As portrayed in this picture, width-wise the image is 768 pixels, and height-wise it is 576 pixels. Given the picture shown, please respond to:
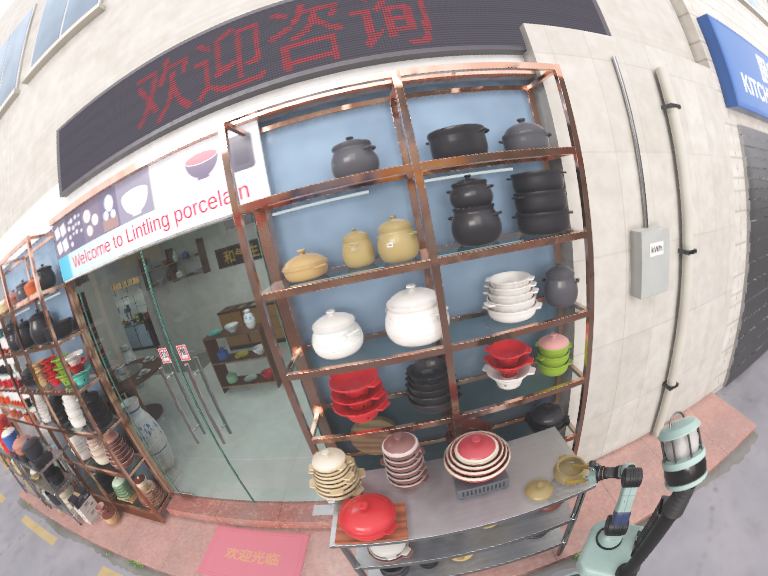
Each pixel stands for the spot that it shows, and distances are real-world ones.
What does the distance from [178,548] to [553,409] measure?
126.20 inches

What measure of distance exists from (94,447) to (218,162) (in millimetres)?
2833

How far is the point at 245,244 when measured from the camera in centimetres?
127.9

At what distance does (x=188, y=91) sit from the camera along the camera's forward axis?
1.30 m

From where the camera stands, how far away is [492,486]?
1.22 meters

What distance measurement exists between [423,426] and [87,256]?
251.8cm

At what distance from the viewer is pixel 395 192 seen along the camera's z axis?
1.58 metres

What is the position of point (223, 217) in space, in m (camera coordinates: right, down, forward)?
(-0.874, -0.384, 1.530)

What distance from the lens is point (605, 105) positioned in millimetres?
1296

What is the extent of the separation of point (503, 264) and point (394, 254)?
0.71 meters

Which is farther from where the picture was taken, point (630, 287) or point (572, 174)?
point (630, 287)

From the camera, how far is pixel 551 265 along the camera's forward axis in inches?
66.53

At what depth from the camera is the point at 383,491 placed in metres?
1.41

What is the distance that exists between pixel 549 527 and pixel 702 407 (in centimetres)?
234.2

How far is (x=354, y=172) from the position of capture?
4.249 ft

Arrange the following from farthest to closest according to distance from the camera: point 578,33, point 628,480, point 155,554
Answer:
point 155,554, point 578,33, point 628,480

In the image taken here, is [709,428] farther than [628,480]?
Yes

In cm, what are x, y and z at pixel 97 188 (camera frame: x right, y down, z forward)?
(-189.4, -65.8, 138.9)

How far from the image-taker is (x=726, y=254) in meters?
1.52

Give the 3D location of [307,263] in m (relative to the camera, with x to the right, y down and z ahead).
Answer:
(-0.347, -0.111, 1.396)

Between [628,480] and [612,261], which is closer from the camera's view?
[628,480]

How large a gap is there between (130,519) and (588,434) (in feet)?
14.16

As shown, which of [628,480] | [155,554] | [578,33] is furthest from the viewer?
[155,554]
